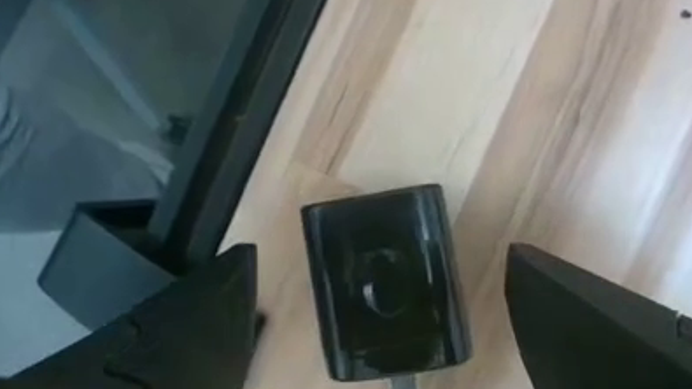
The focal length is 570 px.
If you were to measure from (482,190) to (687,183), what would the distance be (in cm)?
5.0

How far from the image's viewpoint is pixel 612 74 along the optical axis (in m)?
0.143

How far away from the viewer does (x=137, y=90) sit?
0.911 metres

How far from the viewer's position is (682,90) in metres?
0.142

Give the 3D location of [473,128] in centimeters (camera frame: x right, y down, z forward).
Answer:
(3.3, -1.7, 14.7)

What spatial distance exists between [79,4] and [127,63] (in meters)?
0.134

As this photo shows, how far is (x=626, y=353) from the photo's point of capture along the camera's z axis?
72mm

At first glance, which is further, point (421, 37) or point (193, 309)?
point (421, 37)

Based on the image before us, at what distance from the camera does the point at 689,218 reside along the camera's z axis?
0.142 metres

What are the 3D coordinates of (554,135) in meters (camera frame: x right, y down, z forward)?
(0.053, -0.015, 0.145)

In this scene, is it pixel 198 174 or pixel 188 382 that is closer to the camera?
pixel 188 382

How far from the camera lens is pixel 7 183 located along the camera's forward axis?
544 mm

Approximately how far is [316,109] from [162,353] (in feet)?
0.318

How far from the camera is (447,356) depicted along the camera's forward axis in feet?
0.382

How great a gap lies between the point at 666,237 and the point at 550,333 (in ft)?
0.234

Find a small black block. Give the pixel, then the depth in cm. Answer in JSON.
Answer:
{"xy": [381, 282], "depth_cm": 11.8}

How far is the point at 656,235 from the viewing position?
0.143 metres
